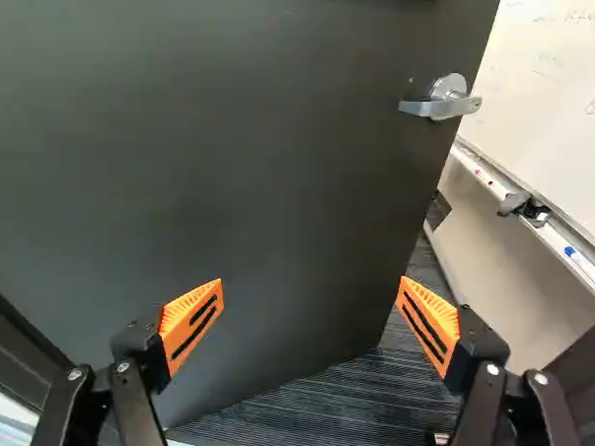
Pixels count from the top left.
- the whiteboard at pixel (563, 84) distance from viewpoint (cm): 65.9
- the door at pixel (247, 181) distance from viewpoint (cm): 42.4
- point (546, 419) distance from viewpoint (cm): 7.6
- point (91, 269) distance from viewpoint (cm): 41.4
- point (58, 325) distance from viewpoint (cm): 44.9
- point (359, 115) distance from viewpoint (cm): 42.7
